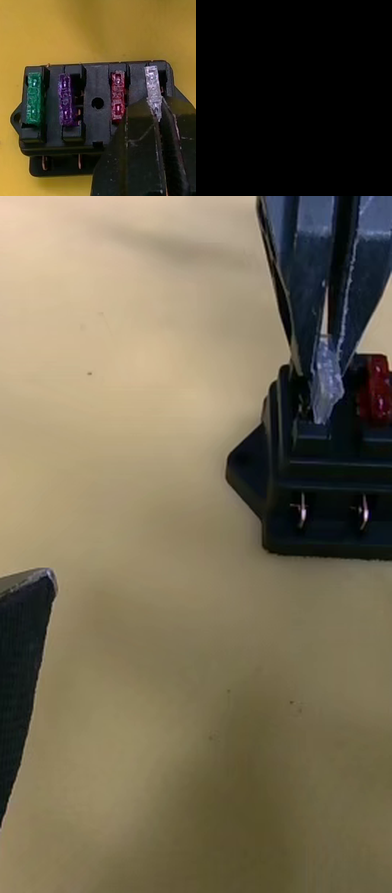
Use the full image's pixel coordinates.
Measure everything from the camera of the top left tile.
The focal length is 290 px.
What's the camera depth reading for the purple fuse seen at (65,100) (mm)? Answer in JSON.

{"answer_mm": 124}

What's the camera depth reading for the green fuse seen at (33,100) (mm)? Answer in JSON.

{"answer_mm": 125}

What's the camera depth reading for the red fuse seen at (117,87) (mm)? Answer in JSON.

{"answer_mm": 124}

